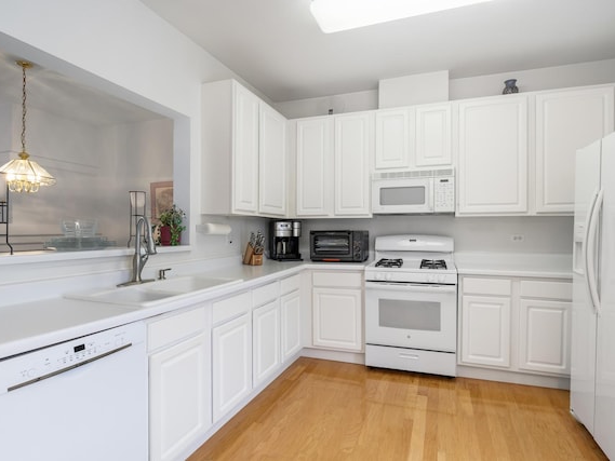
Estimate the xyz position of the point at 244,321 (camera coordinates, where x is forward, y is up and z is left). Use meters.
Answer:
(2.22, -0.59, 0.40)

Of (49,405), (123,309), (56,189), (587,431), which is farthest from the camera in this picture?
(56,189)

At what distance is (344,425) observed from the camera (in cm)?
212

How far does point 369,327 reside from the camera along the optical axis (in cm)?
294

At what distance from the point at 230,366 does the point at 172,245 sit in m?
0.94

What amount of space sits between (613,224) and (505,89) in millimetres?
1781

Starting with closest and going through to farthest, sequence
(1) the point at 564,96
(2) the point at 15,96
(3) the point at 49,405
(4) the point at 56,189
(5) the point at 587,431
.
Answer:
(3) the point at 49,405 < (5) the point at 587,431 < (1) the point at 564,96 < (2) the point at 15,96 < (4) the point at 56,189

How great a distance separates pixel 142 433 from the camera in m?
1.44

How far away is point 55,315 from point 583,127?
354cm

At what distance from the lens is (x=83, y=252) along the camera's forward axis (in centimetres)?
177

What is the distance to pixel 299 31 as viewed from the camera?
246 cm

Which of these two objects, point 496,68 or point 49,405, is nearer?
point 49,405

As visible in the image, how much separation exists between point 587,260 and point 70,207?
17.8 ft

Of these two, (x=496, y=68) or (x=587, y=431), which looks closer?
(x=587, y=431)

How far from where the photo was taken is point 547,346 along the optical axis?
2505 millimetres

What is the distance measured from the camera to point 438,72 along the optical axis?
122 inches

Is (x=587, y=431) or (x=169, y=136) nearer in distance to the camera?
(x=587, y=431)

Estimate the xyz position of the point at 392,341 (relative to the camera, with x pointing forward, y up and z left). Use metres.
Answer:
(2.87, -0.94, -0.72)

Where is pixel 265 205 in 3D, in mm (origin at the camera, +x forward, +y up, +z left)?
(3035, 220, 370)

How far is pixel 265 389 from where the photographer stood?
261 cm

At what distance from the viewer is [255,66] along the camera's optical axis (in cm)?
302

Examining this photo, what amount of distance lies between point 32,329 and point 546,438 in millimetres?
2594

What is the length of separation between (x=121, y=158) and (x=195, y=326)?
12.0 feet
